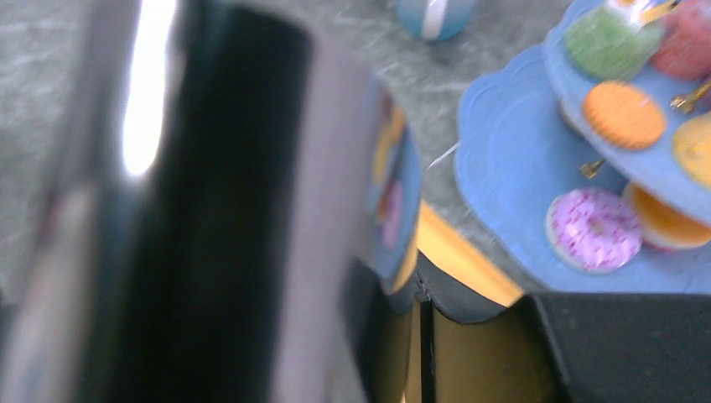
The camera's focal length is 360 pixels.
1. Quick one: depth of the spot at pixel 339,36?
38.4 cm
2. I'd like to know the distance between the spot at pixel 339,36 and the spot at pixel 487,231.
25.0 cm
3. distance from camera to the spot at pixel 621,278?
29.1 cm
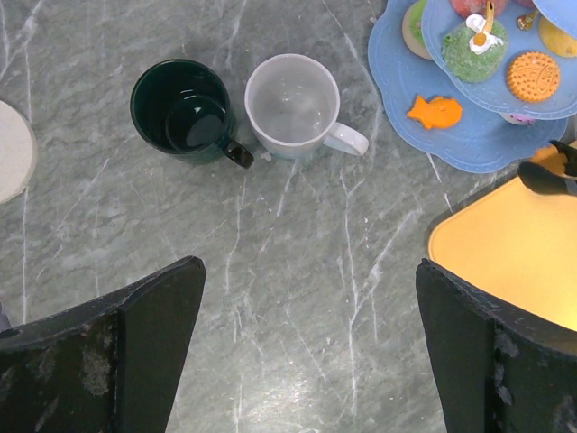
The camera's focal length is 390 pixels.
4. Quick one: depth of the spot at pixel 520,80?
33.6 cm
5. I'd like to know the distance between the spot at pixel 520,80 and the spot at pixel 72,240.
48.4 cm
6. distance from camera to the spot at pixel 72,240?
44.6 cm
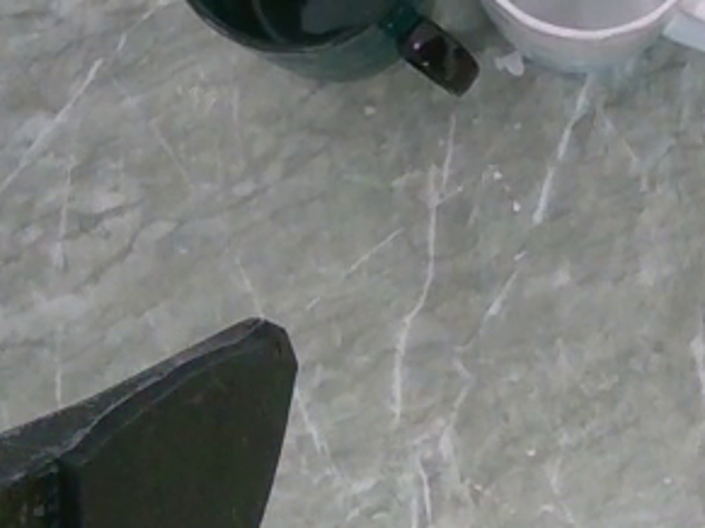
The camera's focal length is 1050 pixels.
7. Quick one: depth of the spot at pixel 403,83?
45.5 cm
8. I'd like to know the distance between the spot at pixel 691,226 and the spot at pixel 289,490.
20.4 cm
9. distance from camera to the spot at pixel 507,238?
44.7 cm
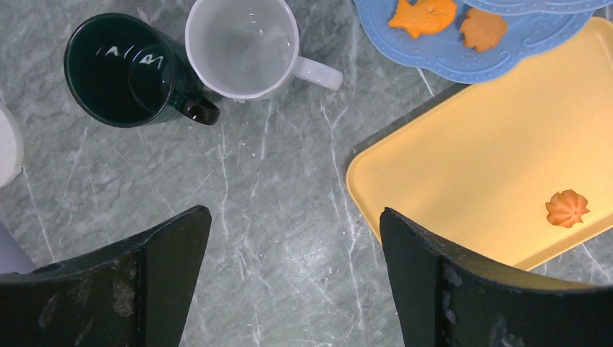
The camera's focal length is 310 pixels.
10. Quick one: depth of the spot at pixel 520,254?
36.5 cm
11. I'd like to know the distance between the spot at pixel 27,229 and the spot at pixel 74,181.
8.9 cm
12. distance from camera to the spot at pixel 569,200?
34.9 cm
